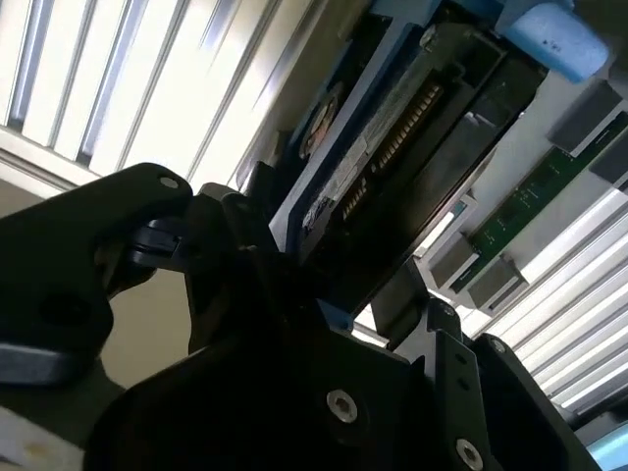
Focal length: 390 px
Please report the distance between the lens and the point at 568,441.
A: 12.8 cm
B: 28.0 cm
C: 8.6 cm
D: 18.9 cm
C

How long would a straight line from the point at 315,379 to the point at 470,398 be?
A: 0.8 cm
B: 1.7 cm
C: 3.7 cm
C

Would the point at 470,450 be farther from the viewpoint than the point at 102,26?
A: Yes
B: No
B

Tell me the distance from the camera to the point at 470,398.
A: 3.9 cm
B: 8.2 cm
B

What is the distance between the camera and the point at 444,77?
A: 7.3 cm
B: 3.6 cm
A

I'd like to know which is nearer the camera: the point at 98,162 or the point at 315,379.
A: the point at 315,379
B: the point at 98,162
A

need distance the point at 444,77 to the point at 98,162
A: 50.7 cm
B: 108.6 cm
C: 23.7 cm
C

